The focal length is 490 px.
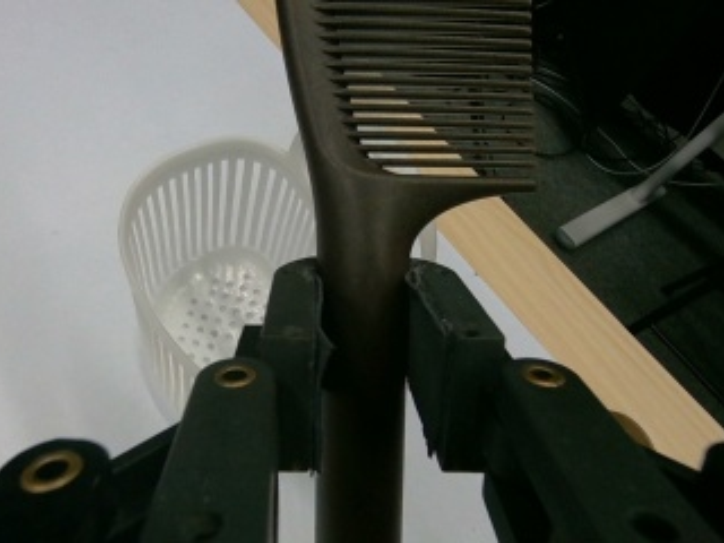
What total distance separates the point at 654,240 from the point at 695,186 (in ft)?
1.130

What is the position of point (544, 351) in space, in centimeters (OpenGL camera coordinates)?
(11.6, -5.2, -32.7)

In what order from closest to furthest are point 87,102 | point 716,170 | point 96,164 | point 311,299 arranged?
point 311,299 < point 96,164 < point 87,102 < point 716,170

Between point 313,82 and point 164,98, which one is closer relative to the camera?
point 313,82

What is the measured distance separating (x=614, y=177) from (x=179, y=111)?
4.833ft

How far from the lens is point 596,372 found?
0.357m

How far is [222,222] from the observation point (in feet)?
0.846

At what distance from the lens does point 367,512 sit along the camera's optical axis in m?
0.095

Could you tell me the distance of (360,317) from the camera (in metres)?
0.092

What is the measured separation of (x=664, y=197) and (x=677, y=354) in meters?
0.548

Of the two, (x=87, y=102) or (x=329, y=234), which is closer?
(x=329, y=234)

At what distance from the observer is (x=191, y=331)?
261mm

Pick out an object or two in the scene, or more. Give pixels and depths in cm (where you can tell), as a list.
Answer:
- basket [207,281]: 27.8 cm
- dark brown comb [374,170]

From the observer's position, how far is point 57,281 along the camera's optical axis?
25.7 centimetres

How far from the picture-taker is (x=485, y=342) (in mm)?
74

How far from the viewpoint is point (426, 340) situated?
0.276ft

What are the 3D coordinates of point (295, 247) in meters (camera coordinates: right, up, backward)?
(-0.036, 0.013, -0.264)

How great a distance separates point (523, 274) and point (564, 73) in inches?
57.25
